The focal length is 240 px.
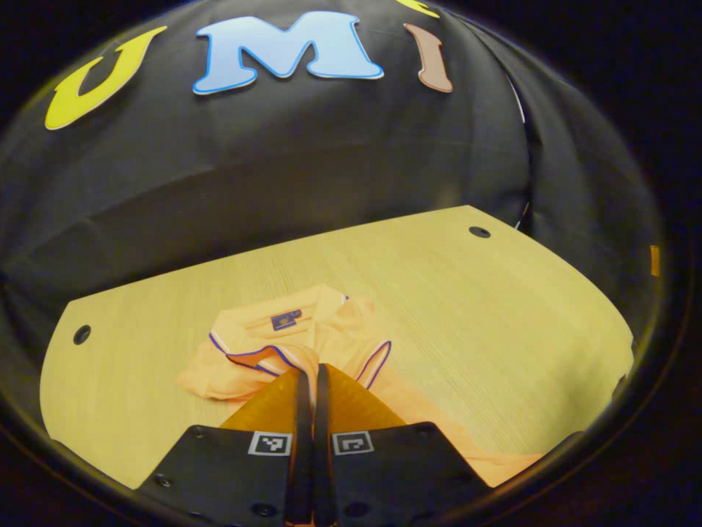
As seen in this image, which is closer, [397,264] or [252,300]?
[252,300]

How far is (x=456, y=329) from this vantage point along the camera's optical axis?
0.26 metres

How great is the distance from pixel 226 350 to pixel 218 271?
209 millimetres

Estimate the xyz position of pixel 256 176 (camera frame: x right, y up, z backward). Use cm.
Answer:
(-16.9, 18.7, -38.1)

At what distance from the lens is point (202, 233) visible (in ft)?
1.25

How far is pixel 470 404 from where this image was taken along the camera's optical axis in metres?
0.17

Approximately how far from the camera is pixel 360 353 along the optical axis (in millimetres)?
198

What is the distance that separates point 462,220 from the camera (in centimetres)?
54.4

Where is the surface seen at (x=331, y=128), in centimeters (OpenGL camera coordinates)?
(-2.6, 30.4, -39.3)

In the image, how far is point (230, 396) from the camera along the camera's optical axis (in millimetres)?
154

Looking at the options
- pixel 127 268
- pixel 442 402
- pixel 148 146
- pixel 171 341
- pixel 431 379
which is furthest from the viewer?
pixel 127 268

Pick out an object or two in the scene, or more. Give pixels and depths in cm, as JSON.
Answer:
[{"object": "wooden table", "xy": [465, 293], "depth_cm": 31.4}, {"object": "orange shirt", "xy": [282, 329], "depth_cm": 25.9}]

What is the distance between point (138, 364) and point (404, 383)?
32.4 centimetres

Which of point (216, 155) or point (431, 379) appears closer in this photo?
point (431, 379)

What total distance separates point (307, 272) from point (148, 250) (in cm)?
33.6

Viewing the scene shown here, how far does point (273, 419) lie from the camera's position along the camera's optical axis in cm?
7.0

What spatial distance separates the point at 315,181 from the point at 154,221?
335 millimetres

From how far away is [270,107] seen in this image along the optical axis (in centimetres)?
32.5
